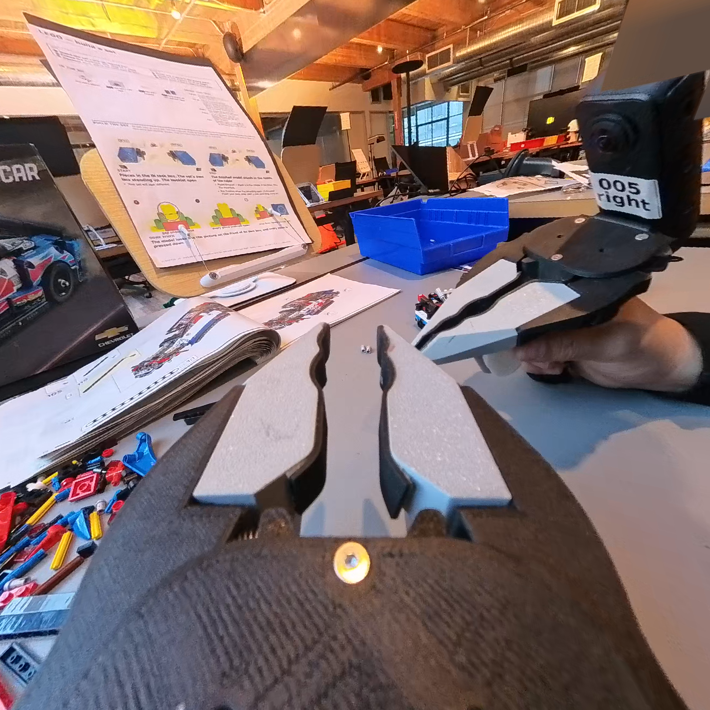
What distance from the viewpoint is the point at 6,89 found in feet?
13.615

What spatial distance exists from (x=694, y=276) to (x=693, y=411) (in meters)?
0.312

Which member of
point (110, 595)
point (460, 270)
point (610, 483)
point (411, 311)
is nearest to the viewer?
point (110, 595)

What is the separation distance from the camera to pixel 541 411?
0.768 ft

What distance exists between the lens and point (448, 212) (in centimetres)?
70.6

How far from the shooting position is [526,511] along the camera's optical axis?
0.200 ft

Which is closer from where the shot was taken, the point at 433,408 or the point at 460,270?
the point at 433,408

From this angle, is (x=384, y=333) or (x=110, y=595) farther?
(x=384, y=333)

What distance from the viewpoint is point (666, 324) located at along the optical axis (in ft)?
0.640

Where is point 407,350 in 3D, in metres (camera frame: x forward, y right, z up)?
(0.112, 0.020, 0.002)

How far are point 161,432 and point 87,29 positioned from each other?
718.9 centimetres

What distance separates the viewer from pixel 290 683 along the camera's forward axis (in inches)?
1.51

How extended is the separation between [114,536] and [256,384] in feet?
0.156

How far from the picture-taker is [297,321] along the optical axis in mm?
440

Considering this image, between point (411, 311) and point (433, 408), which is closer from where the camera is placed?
point (433, 408)

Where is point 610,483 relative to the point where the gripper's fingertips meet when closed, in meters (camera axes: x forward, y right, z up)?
(0.026, 0.153, -0.092)

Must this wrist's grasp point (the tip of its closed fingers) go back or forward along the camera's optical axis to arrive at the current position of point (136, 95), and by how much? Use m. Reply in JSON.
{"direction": "forward", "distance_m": 0.336}

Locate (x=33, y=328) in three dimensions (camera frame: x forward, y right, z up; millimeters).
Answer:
(403, -435, 36)

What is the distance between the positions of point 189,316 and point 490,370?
14.84 inches

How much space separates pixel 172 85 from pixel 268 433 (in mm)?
751

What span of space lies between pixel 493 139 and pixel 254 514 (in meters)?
4.591

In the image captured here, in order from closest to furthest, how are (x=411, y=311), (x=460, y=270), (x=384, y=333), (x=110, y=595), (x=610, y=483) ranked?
(x=110, y=595) < (x=384, y=333) < (x=610, y=483) < (x=411, y=311) < (x=460, y=270)

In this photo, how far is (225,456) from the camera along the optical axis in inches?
2.83

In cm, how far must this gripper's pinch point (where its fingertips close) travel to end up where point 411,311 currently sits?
29.0

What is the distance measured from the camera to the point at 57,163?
1196 mm

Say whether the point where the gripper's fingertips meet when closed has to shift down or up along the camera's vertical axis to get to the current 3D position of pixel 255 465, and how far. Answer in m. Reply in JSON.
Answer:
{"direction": "down", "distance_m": 0.041}

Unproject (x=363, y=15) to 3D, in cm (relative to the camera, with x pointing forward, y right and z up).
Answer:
(390.5, 10.9, 445.3)
